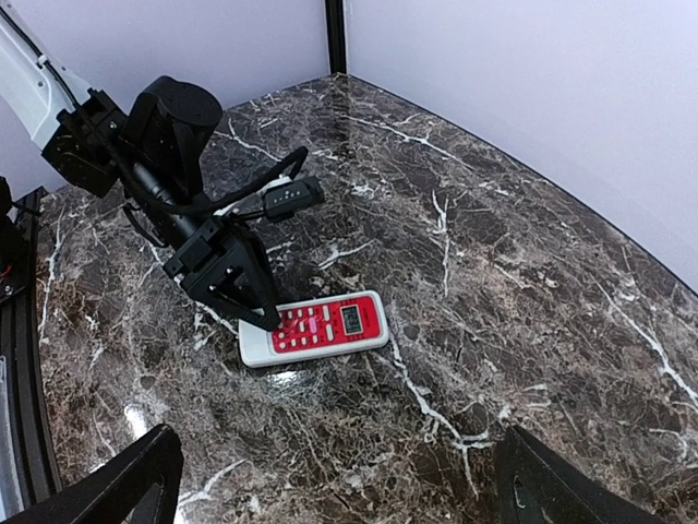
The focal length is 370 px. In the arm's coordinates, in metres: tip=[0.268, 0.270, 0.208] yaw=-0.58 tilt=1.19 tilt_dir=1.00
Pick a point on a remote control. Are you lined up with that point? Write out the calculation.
Remote control: at (343, 324)
Spot straight below the gripper: (350, 510)
Error right in the picture ≈ -0.004 m
Error up in the picture ≈ 0.160 m
Picture right, in the arm's axes = (cos(yaw), sin(yaw)) = (cos(-0.58), sin(-0.58)) = (0.836, -0.548)
Picture up, in the arm's axes = (-sin(yaw), cos(yaw)) = (0.548, 0.836)
Move = error right × picture right + error up × picture up = -0.004 × (0.836, -0.548) + 0.160 × (0.548, 0.836) = (0.084, 0.136) m
Goal = tip + move = (0.268, 0.270) + (0.084, 0.136) = (0.352, 0.406) m
Distance to move = √(0.084² + 0.136²) = 0.160 m
Lined up (within 0.02 m)? 0.160 ≥ 0.02, so no
